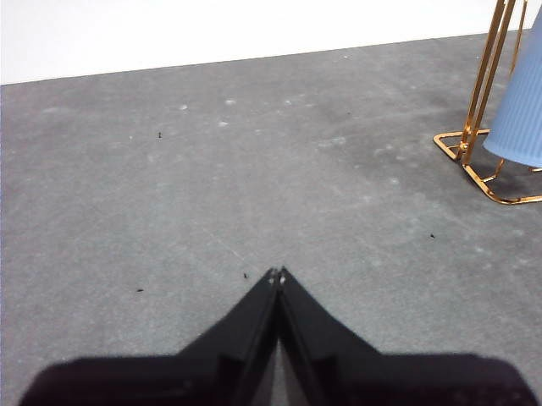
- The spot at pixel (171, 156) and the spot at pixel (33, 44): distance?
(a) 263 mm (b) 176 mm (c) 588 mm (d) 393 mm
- (d)
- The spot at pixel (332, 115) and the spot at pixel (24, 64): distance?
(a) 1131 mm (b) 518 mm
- (b)
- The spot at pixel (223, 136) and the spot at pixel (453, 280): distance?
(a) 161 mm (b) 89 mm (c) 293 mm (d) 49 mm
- (c)
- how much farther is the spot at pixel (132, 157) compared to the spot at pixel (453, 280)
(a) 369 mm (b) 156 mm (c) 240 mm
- (b)
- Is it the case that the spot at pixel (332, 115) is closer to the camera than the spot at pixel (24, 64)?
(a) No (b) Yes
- (b)
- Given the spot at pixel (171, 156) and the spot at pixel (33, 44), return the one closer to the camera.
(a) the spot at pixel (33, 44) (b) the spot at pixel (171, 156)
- (b)
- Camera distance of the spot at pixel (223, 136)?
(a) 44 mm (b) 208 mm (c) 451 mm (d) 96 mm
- (c)
